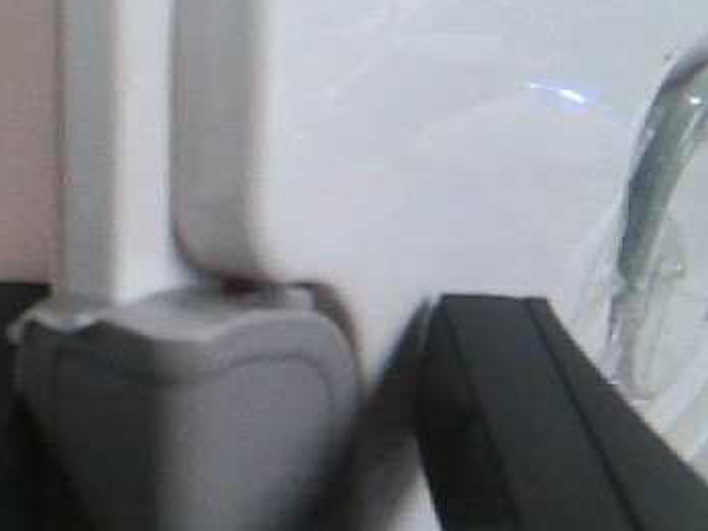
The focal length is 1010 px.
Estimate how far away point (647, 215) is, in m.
0.153
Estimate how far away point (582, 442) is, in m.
0.084
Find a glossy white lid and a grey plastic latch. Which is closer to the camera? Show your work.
Glossy white lid: pixel (478, 5), depth ≈ 10.8 cm
Grey plastic latch: pixel (182, 476), depth ≈ 8.4 cm
Depths: 8.4 < 10.8
Answer: grey plastic latch
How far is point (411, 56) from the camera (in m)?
0.102
